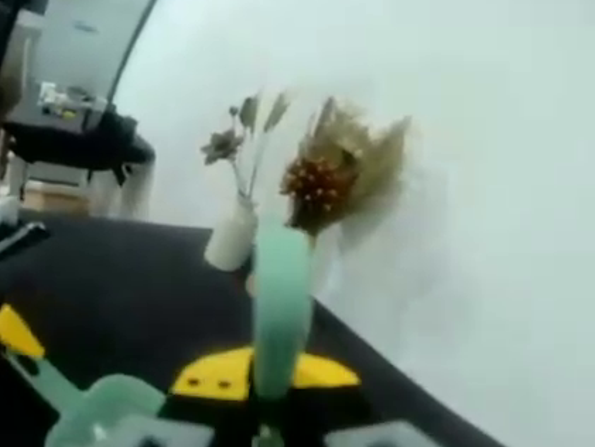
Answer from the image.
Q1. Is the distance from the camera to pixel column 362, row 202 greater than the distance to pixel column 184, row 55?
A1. No.

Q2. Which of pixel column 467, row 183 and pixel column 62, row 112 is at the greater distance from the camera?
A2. Pixel column 62, row 112.

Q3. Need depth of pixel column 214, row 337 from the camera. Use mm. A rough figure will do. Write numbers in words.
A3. Three hundred fifty-eight millimetres.

